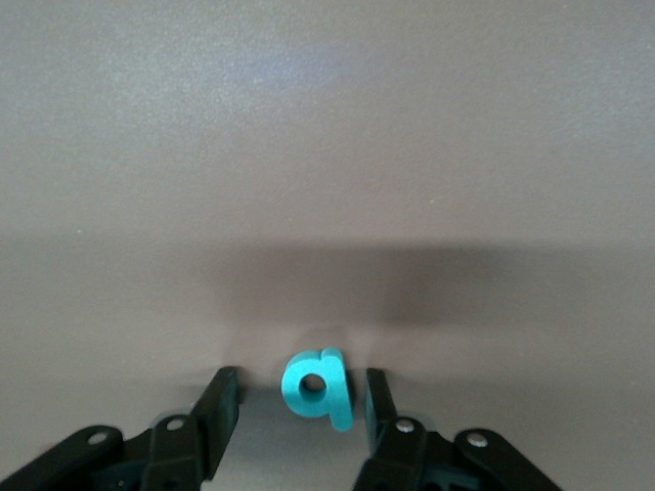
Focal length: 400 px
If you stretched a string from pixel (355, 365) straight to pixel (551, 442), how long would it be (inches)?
3.4 inches or so.
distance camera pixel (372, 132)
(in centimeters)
I'd say 14.1 centimeters.
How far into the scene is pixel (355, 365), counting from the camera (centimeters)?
Maybe 15.6 centimeters.
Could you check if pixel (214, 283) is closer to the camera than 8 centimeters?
No
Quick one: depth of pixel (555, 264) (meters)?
0.149 meters.
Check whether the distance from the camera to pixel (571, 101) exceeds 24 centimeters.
No
